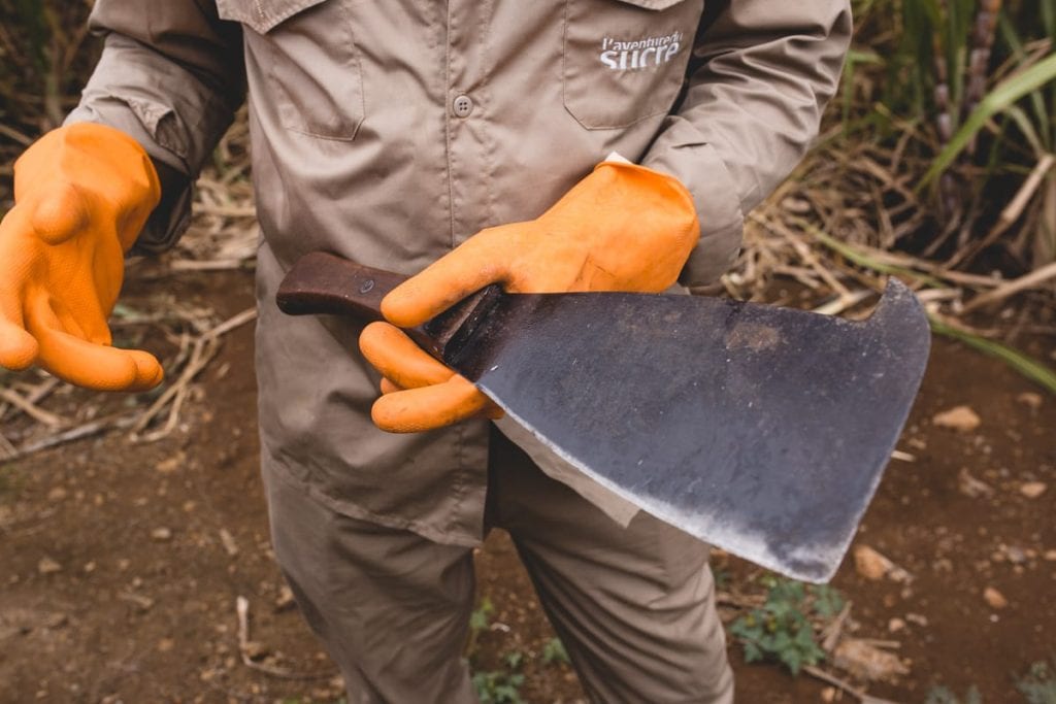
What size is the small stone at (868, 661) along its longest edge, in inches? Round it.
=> About 3 in.
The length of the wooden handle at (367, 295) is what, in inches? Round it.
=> About 5 in.
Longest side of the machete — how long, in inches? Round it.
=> About 15 in.
